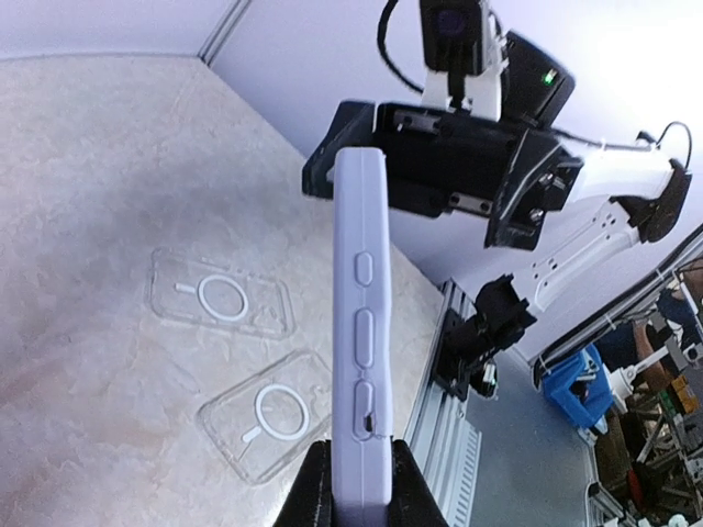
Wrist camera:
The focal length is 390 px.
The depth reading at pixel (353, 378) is 0.07 m.
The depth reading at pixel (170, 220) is 0.39 m.
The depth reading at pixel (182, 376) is 0.29 m.
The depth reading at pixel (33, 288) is 0.23 m.
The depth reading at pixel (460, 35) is 0.17 m.
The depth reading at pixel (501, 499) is 0.44 m.
